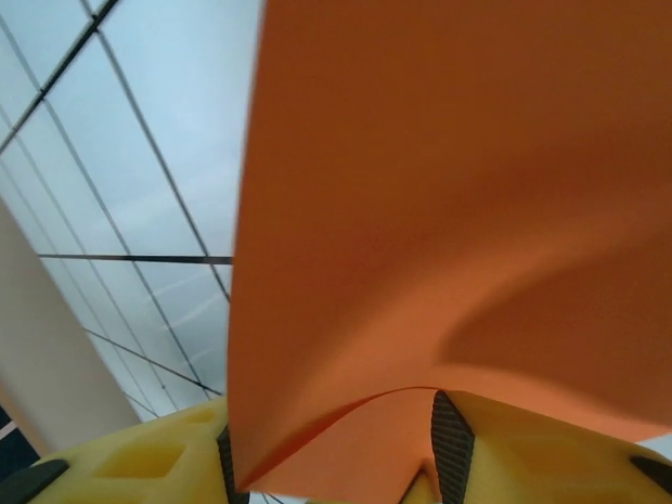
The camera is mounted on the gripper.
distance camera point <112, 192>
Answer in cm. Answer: Roughly 23.1 cm from the viewpoint.
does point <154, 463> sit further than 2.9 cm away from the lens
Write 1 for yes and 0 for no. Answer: 1
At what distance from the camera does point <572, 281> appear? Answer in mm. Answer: It's roughly 74 mm from the lens.
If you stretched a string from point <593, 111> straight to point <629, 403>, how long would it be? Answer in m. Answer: That's roughly 0.059 m.
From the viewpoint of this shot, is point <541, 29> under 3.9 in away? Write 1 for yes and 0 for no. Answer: 1
